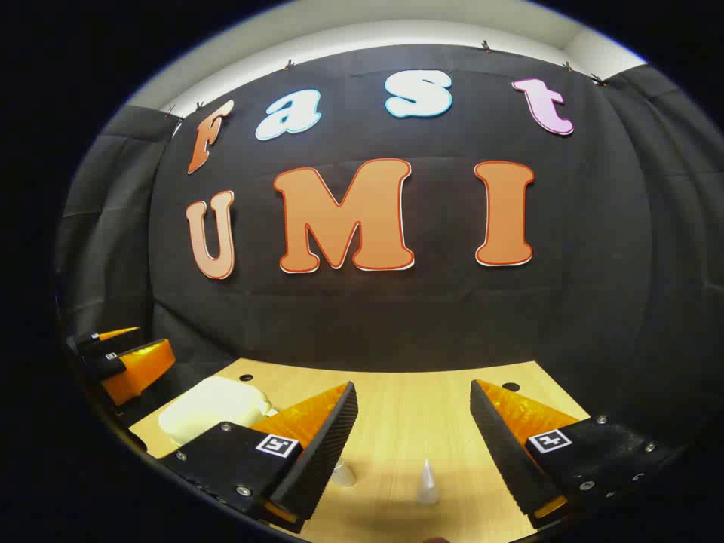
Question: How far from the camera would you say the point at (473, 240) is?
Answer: 53.2cm

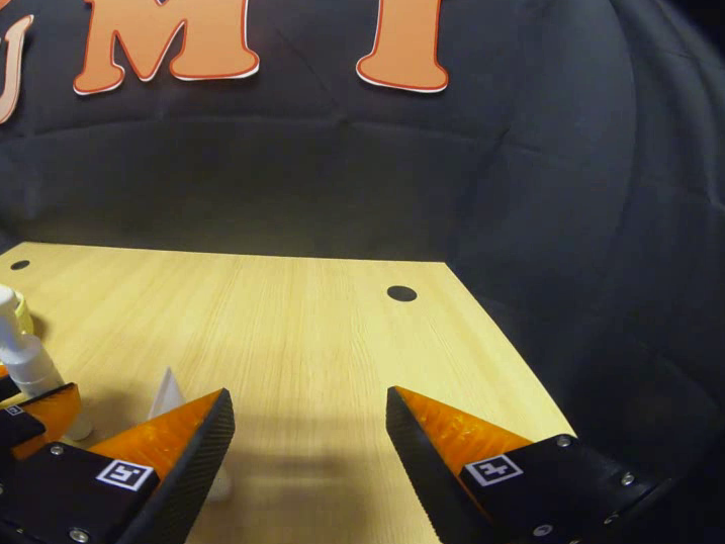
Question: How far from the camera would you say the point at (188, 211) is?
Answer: 54.4cm

